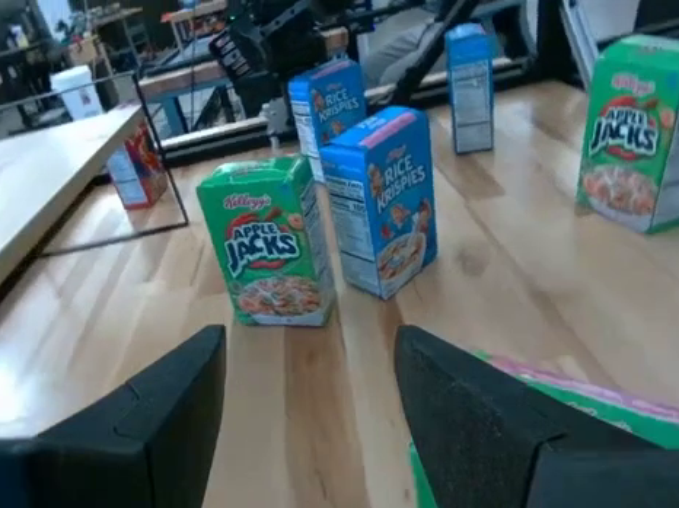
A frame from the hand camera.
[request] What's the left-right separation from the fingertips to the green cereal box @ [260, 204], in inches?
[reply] Estimate: 0.8 in to the left.
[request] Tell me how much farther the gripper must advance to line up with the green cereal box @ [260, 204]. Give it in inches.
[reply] 8.1 in.
